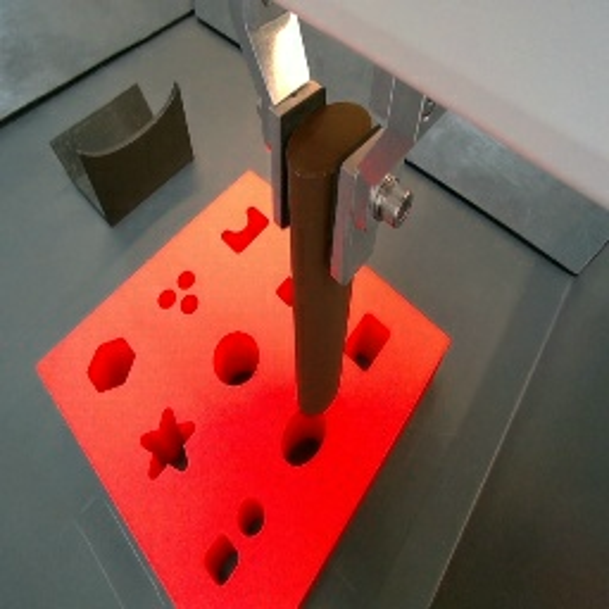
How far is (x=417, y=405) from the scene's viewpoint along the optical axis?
0.304m

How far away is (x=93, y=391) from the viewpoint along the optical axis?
0.271m

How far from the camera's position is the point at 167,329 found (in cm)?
29.4

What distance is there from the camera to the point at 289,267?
1.054 ft

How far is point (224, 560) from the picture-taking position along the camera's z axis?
25.2 cm

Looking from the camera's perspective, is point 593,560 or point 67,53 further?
point 67,53

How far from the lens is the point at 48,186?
44.2 centimetres

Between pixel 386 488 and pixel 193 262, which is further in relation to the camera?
pixel 193 262

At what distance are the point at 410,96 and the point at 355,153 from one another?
0.075ft

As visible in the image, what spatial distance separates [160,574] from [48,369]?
14.7 cm

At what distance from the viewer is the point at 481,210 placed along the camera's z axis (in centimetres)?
41.7

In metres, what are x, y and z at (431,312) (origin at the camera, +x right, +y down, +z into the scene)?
(0.130, 0.004, 0.359)

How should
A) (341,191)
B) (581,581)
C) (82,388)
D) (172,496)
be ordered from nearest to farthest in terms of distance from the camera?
1. (341,191)
2. (581,581)
3. (172,496)
4. (82,388)

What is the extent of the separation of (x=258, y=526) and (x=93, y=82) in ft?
1.736

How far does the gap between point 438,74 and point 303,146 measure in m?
0.054

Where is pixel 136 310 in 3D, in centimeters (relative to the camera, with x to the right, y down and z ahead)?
(-13.1, 0.2, 30.2)

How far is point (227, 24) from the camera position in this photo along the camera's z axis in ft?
1.884

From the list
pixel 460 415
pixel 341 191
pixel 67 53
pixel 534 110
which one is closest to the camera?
pixel 534 110

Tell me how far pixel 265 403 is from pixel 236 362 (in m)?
0.058

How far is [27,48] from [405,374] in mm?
577

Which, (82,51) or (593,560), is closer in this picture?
(593,560)

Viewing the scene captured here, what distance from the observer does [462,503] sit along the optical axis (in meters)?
0.283

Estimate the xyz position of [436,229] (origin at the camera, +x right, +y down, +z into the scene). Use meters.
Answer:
(0.152, -0.064, 0.407)
